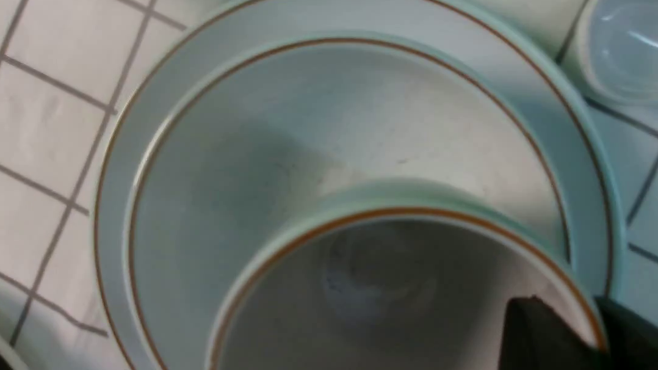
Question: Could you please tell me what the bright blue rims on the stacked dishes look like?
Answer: The rims on the stacked dishes are actually brown, not bright blue.

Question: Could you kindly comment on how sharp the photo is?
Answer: The photo is rather soft and blurry, with little fine detail.

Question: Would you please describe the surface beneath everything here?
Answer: A pale surface with dark grid lines

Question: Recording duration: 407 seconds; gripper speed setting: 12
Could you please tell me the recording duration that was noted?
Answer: The noted recording duration is 407 seconds.

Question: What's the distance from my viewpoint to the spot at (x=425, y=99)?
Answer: about 20 cm

